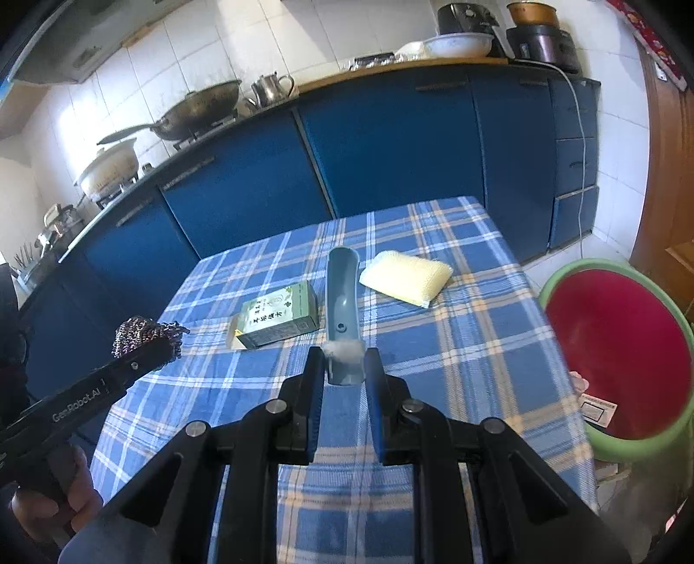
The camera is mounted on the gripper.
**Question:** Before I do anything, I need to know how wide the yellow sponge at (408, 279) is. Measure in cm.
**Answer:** 4.6

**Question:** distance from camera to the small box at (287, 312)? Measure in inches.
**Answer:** 10.3

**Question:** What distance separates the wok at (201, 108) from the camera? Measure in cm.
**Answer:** 55.2

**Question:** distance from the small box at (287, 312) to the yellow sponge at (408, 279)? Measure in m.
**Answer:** 0.123

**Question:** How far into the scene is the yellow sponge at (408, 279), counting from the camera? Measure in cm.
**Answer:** 24.7

